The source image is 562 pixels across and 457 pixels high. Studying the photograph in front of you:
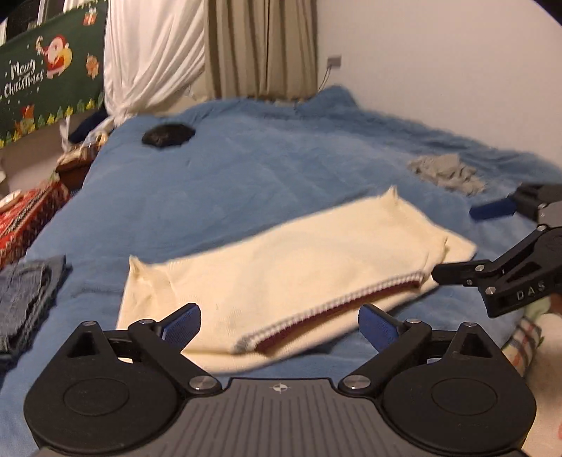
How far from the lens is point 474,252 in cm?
28.1

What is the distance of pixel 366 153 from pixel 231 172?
0.324 meters

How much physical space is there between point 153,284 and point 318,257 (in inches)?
8.07

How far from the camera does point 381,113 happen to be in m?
1.261

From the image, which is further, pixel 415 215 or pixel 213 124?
pixel 213 124

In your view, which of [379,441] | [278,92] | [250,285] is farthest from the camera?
[278,92]

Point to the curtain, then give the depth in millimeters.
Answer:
(260,46), 1514 millimeters

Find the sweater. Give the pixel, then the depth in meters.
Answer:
[281,260], 0.316 meters

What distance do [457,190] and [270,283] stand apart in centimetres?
47.3

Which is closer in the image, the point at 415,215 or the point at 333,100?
the point at 415,215

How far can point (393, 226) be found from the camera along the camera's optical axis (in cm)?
34.6

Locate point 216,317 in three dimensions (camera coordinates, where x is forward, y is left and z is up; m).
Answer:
(0.247, 0.065, -0.072)

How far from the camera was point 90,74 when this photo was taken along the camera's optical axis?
1.172 m

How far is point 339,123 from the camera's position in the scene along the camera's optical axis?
4.280ft

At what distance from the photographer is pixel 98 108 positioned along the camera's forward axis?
133.9 cm

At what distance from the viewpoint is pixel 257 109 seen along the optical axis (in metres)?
1.458

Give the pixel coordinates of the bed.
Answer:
(267, 176)

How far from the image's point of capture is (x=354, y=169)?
0.512 m

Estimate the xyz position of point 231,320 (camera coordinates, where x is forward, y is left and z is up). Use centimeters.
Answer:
(24.3, 4.9, -7.3)

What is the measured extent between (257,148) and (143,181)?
0.326m
